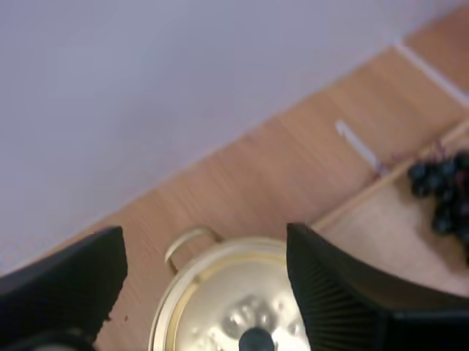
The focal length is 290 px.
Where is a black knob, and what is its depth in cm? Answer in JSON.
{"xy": [256, 339], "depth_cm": 20.3}
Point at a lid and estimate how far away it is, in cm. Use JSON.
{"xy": [233, 290], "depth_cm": 24.4}
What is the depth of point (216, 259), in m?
0.25
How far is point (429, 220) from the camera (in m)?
0.32
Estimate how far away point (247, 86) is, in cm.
30.0
